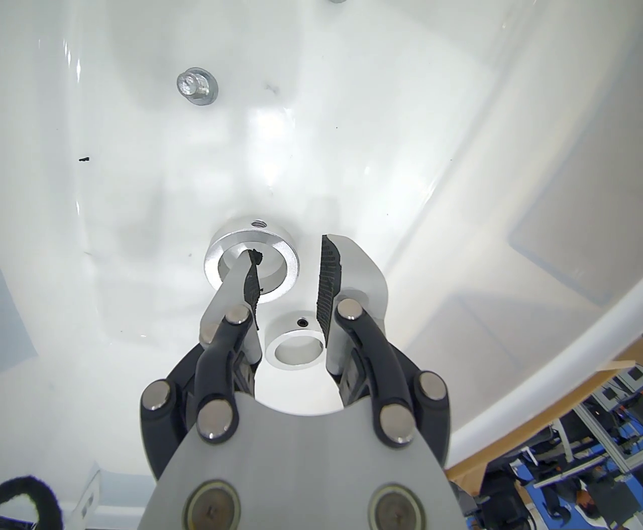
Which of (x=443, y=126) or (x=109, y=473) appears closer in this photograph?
(x=443, y=126)

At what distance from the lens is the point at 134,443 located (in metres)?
0.263

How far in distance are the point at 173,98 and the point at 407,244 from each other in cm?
14.2

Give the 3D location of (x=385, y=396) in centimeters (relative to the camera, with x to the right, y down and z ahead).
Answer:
(2.0, 3.7, 6.2)

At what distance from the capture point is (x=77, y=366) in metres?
0.178

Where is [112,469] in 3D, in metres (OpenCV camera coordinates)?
(-0.262, 0.287, 0.302)

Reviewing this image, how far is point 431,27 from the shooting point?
0.300 ft

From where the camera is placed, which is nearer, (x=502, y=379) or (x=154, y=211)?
(x=154, y=211)

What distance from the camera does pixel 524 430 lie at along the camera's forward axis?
0.279m

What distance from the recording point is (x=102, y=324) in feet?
0.514

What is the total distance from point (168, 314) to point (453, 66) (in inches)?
8.19

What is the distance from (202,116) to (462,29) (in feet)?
0.381

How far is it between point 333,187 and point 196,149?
0.217 ft

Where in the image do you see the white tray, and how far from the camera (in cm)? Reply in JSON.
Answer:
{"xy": [452, 151], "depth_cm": 12.2}

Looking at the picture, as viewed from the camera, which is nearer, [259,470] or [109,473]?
[259,470]

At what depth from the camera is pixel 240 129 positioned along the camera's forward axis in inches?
4.12

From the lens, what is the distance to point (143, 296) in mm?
149

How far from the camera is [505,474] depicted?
239.7 centimetres
